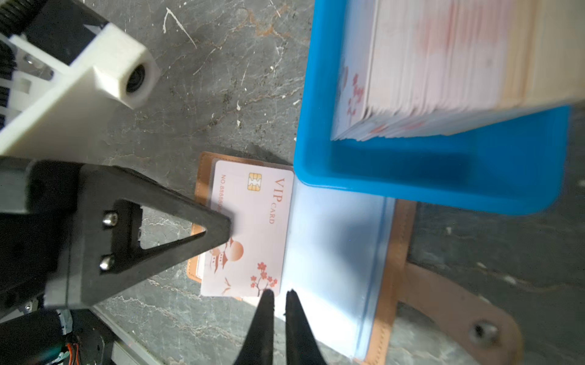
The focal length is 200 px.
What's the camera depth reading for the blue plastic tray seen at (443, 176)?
4.5 in
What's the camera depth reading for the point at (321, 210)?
5.4 in
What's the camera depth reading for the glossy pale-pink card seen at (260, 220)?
5.7 in
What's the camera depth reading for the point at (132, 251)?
4.9 in
